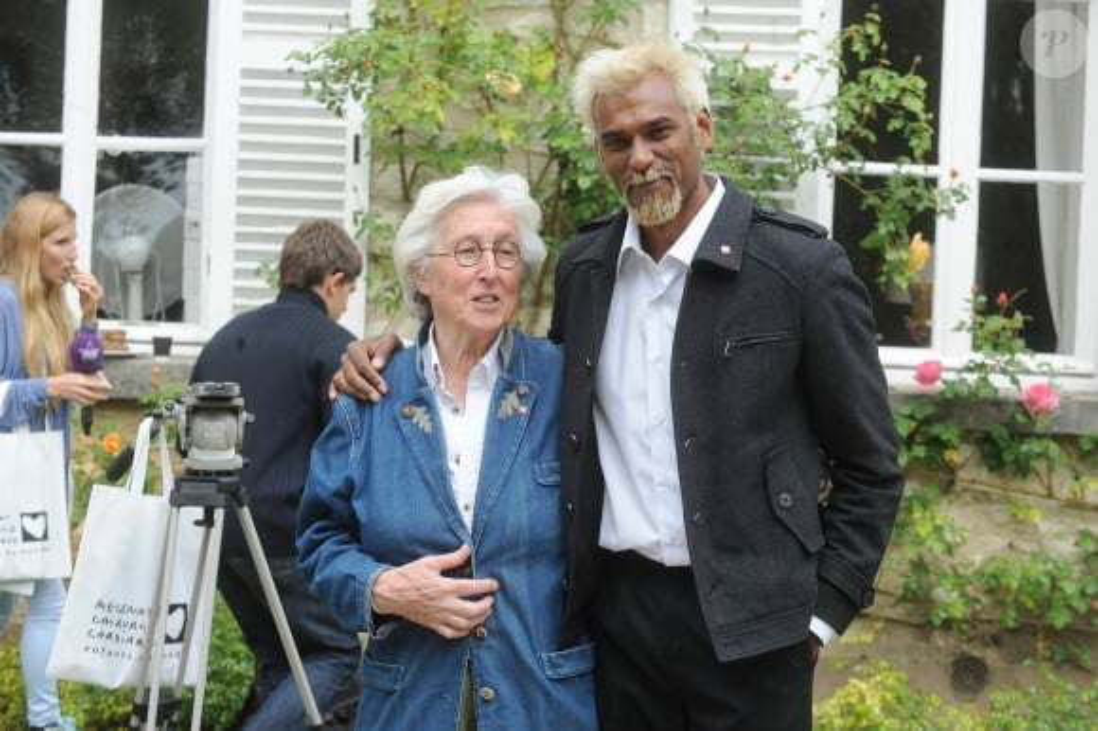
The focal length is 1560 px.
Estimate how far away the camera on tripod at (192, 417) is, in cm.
330.5
